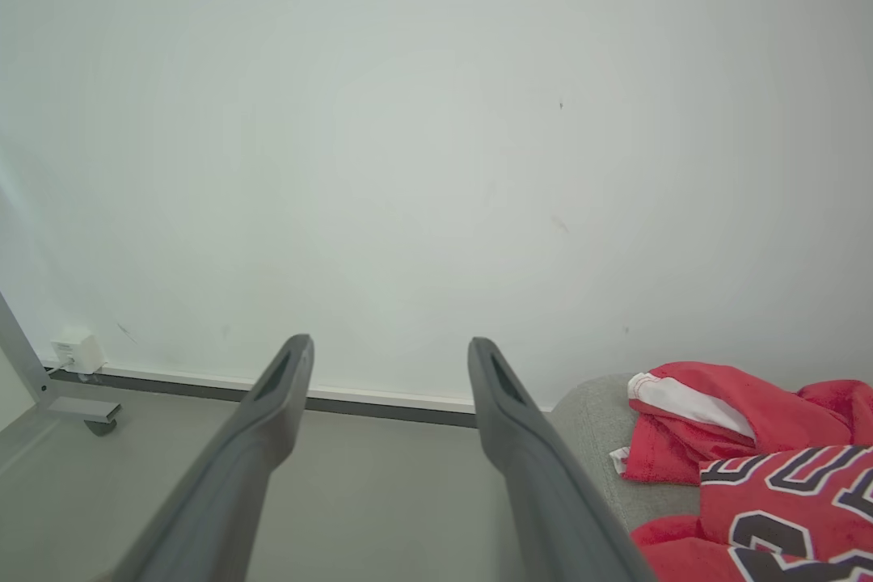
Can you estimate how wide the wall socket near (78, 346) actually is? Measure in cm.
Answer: 10.2
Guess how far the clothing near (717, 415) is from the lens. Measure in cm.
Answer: 30.2
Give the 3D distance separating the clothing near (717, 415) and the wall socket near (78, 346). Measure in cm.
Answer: 116.3
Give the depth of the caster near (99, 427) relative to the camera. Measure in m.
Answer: 0.849
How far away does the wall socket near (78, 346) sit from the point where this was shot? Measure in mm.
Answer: 897
